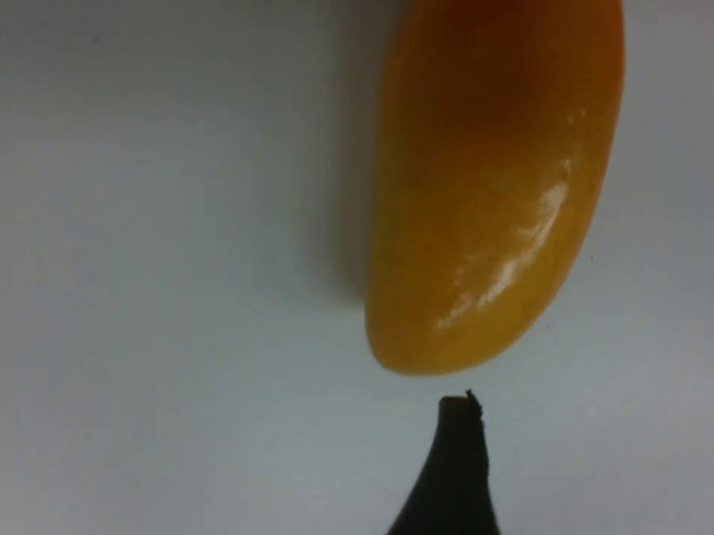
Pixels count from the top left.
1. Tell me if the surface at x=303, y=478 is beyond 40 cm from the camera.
No.
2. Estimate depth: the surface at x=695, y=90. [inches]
9 in.
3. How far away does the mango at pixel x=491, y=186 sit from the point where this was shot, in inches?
6 in.
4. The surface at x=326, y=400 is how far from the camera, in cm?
21 cm.
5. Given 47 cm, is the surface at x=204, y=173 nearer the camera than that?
Yes.
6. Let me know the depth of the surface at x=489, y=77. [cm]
16 cm.
